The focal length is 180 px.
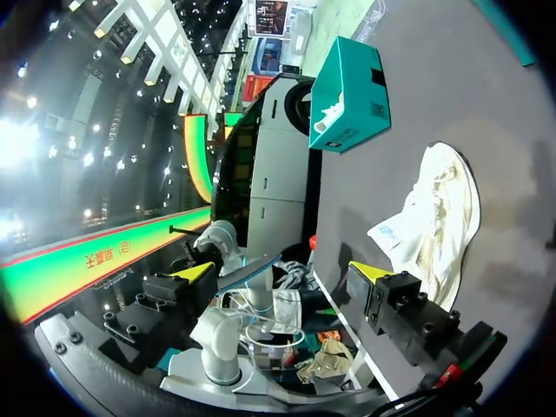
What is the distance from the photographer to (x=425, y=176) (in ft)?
0.678

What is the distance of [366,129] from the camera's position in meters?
0.447

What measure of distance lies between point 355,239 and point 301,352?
2.248 metres

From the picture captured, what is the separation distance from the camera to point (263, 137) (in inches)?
103.43

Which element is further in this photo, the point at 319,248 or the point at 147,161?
the point at 147,161

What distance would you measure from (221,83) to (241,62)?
133.2 centimetres

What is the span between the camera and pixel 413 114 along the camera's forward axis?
293 mm

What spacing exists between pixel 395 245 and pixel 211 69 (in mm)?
8692

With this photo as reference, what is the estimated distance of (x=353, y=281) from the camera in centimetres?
10.1

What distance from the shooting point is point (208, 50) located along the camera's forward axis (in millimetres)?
5634

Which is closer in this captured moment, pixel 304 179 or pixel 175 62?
pixel 304 179

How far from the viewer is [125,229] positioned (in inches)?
153.49

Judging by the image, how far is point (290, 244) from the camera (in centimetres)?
274.9

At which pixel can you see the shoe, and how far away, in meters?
[433,218], 0.169 meters

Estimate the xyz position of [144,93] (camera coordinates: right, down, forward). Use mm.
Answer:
(-4220, -3277, 3767)

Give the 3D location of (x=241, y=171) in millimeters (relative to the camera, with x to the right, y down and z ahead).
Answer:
(-601, -427, 2719)

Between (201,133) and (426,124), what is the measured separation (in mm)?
6916

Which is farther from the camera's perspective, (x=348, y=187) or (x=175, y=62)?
(x=175, y=62)
